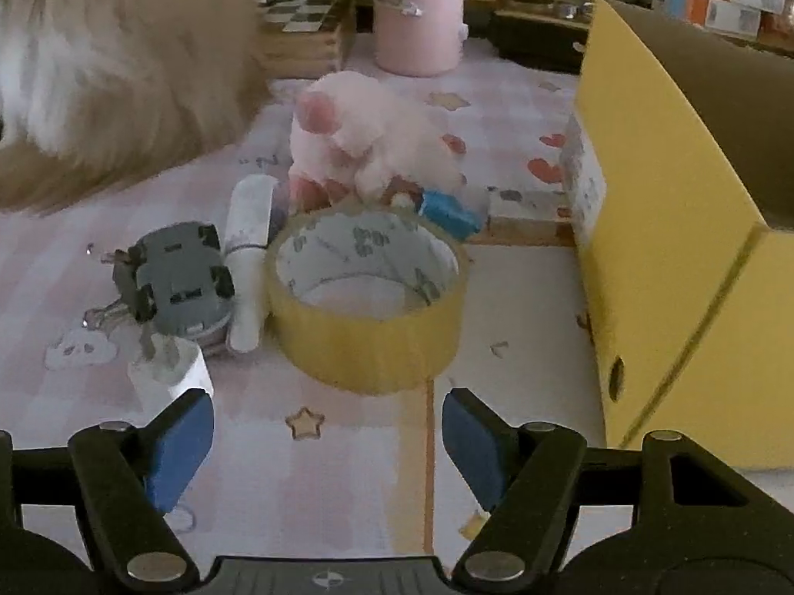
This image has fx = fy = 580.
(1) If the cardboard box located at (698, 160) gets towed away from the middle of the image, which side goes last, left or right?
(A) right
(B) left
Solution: B
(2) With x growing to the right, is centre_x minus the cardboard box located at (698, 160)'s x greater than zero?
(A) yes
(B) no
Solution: B
